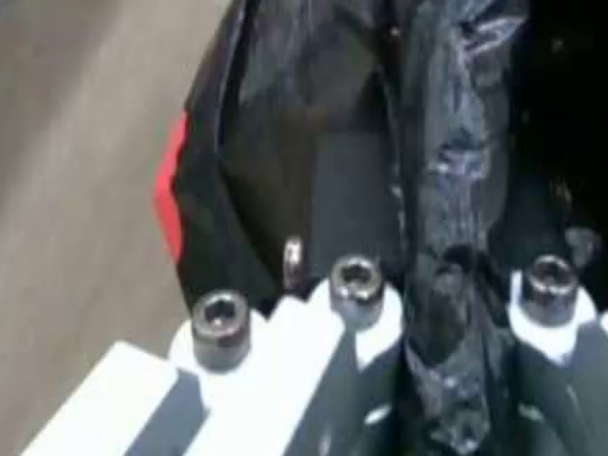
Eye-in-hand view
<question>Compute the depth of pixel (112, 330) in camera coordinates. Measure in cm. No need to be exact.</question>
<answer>Approximately 51 cm.</answer>
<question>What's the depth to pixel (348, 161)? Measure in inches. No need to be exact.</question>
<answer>Close to 5 in.</answer>
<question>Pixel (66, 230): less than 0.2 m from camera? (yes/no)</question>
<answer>no</answer>
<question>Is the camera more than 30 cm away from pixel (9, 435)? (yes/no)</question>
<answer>yes</answer>
